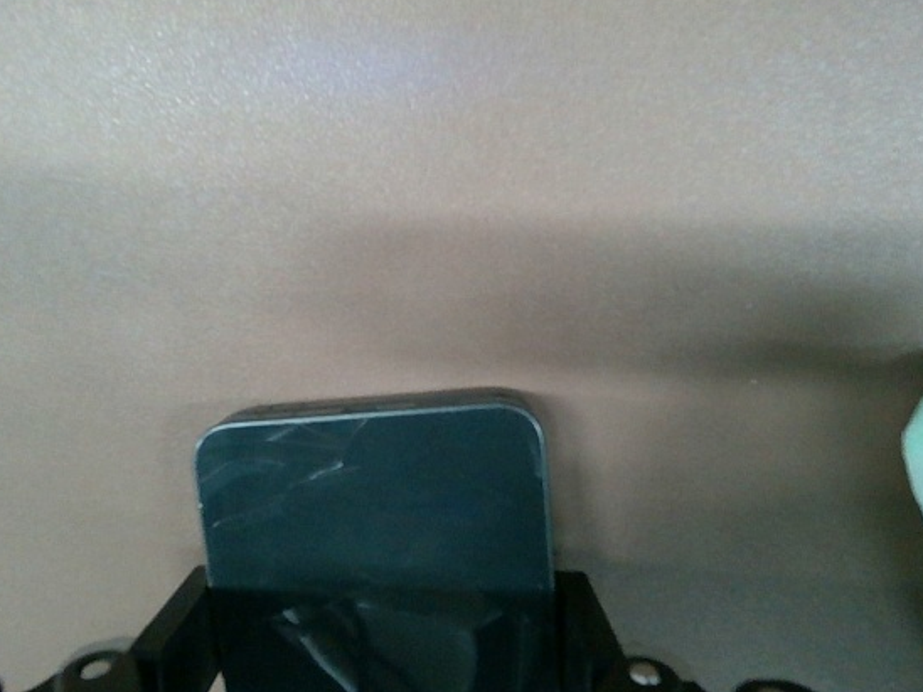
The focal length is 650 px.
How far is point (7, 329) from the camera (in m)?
0.147
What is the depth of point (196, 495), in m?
0.140
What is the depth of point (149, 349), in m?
0.146
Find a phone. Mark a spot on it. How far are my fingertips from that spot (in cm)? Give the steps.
Where the fingertips would meet: pixel (395, 595), depth ~ 16.4 cm
Phone: pixel (379, 569), depth ~ 14.0 cm
Forward = object depth - fingertip depth = 14.0 - 16.4 = -2.4 cm
Right of the fingertips ~ -0.2 cm
Down from the fingertips ~ -1.4 cm
Total distance = sqrt(forward**2 + right**2 + down**2) = sqrt((-2.4)**2 + (-0.2)**2 + (-1.4)**2) = 2.8 cm
